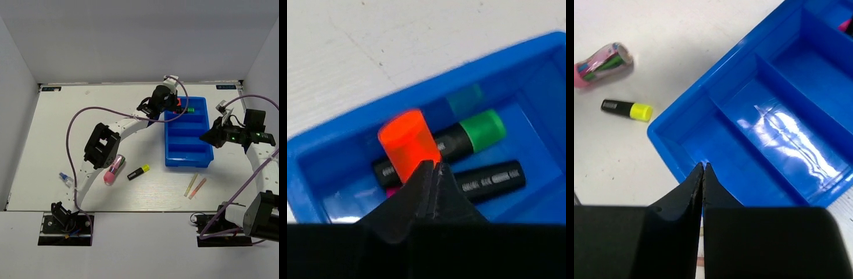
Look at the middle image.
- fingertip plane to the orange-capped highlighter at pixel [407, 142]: 16 mm
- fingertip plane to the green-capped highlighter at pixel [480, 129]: 80 mm
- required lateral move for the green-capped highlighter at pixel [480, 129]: right
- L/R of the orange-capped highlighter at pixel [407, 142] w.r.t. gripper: left
